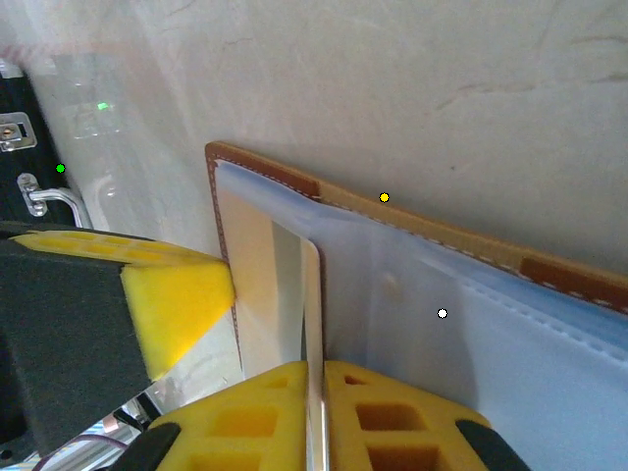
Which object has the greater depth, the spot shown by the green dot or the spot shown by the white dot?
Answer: The spot shown by the green dot
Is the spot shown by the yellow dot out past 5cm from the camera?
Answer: Yes
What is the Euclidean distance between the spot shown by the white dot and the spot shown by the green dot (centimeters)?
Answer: Around 35.8cm
